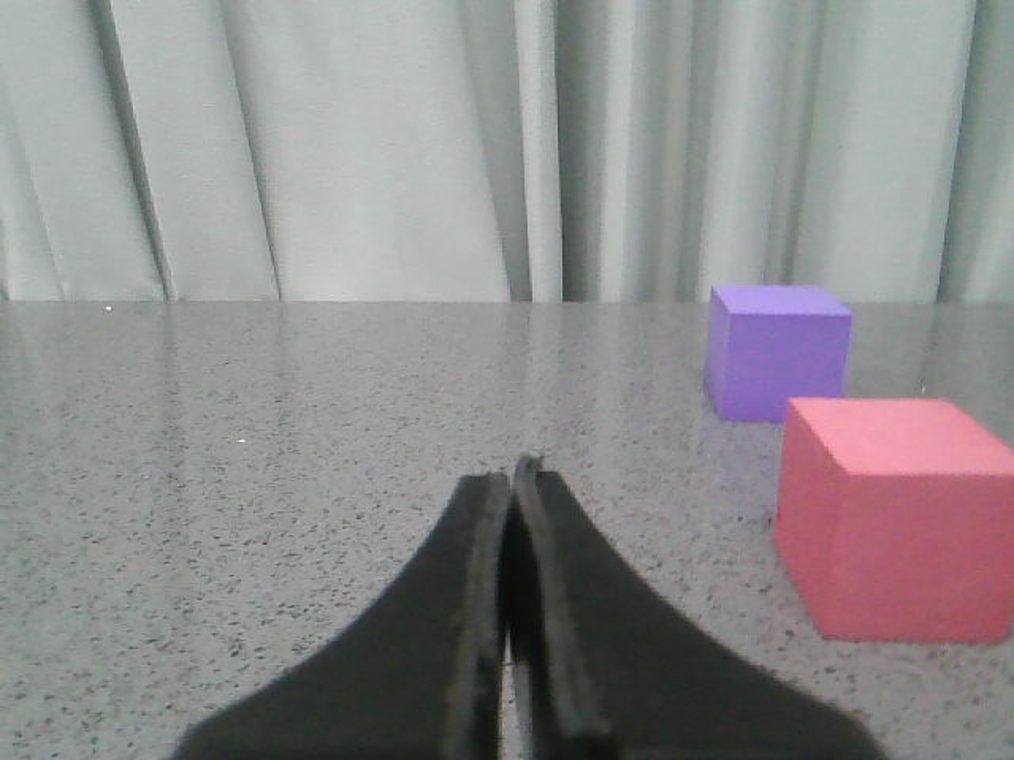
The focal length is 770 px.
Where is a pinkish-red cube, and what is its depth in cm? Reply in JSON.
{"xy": [895, 491], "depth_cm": 23.8}
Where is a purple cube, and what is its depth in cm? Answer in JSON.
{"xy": [777, 336], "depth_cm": 40.2}
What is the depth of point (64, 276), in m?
0.658
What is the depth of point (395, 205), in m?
0.644
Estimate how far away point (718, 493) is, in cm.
34.5
